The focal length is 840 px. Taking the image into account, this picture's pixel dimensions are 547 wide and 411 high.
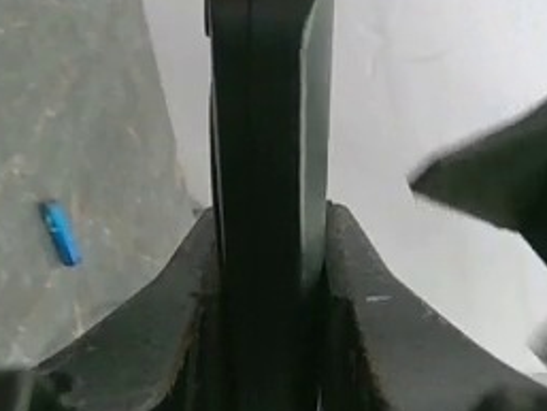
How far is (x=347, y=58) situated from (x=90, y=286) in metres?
0.348

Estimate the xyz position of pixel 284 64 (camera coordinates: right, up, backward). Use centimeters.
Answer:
(0.1, 1.4, -8.4)

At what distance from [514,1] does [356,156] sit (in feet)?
0.670

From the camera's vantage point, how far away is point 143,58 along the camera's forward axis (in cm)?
70.6

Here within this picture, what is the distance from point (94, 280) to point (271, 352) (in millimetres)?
444

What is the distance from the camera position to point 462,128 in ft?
2.549

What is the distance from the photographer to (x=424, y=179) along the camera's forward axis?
0.271m

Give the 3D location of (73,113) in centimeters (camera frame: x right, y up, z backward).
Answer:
(-13.0, 6.0, -54.5)

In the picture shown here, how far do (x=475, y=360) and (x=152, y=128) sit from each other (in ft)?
2.092

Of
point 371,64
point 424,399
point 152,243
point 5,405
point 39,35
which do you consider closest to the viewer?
point 5,405

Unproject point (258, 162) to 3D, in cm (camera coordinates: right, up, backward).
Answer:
(-0.2, 0.5, -9.2)

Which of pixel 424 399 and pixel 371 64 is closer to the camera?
pixel 424 399

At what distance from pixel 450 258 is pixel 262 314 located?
2.444ft

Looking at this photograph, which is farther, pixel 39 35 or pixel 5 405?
pixel 39 35

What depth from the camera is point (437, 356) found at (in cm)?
8.6

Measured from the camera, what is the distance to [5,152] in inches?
17.69

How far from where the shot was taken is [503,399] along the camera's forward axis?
0.039m

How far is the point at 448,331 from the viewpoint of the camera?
0.095 meters

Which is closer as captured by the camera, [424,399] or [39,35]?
[424,399]

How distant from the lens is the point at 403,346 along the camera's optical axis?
9.0 cm

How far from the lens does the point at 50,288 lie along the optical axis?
0.478 meters

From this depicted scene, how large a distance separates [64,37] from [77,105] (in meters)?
0.046

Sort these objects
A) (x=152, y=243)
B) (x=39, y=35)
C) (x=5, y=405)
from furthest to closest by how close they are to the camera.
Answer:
(x=152, y=243), (x=39, y=35), (x=5, y=405)
